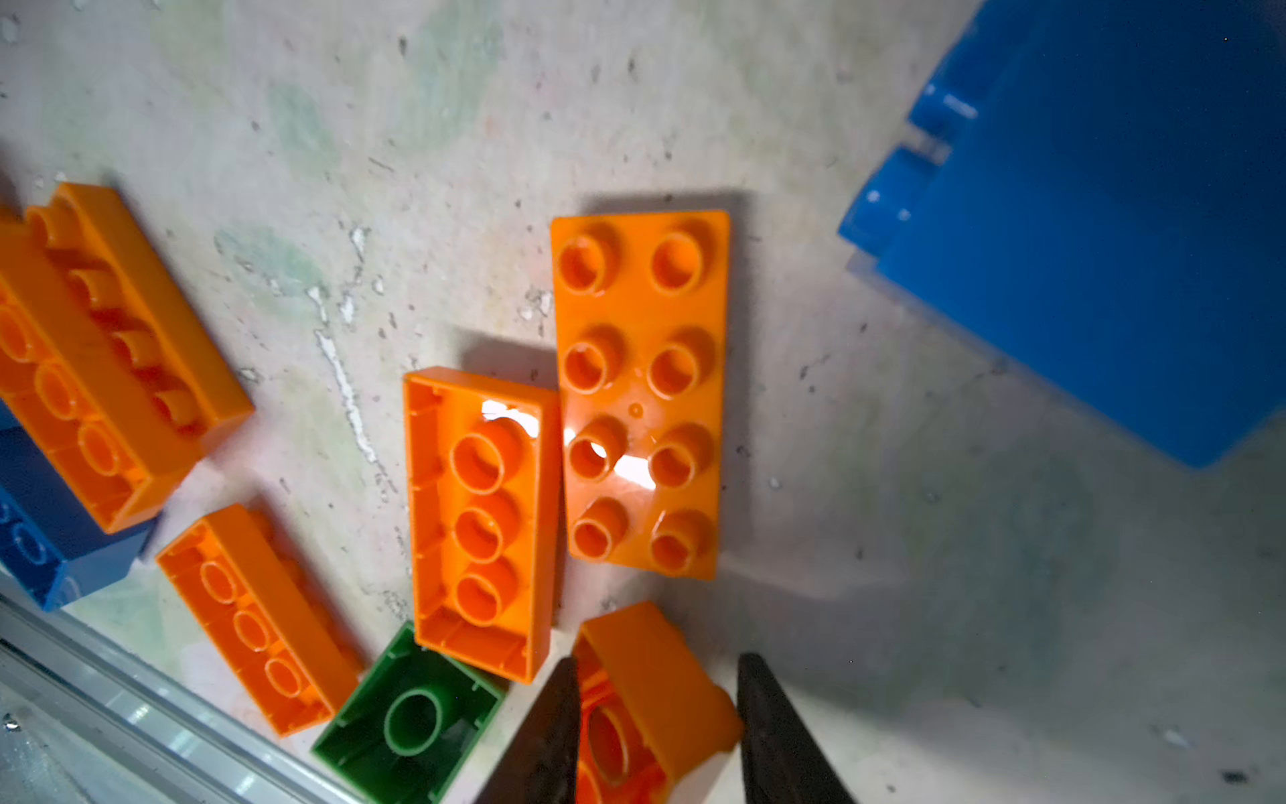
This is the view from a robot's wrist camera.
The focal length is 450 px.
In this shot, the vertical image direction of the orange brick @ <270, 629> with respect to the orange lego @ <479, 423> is down.
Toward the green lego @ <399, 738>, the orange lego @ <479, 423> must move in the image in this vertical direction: down.
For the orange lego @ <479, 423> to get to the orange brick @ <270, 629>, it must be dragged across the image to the left.
